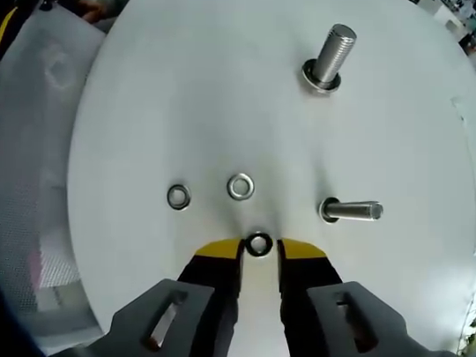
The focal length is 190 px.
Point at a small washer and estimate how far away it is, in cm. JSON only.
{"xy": [240, 194], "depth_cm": 12.8}
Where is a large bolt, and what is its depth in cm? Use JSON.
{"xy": [320, 70], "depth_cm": 12.9}
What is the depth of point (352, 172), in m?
0.134
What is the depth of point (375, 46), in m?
0.178
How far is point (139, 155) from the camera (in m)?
0.134
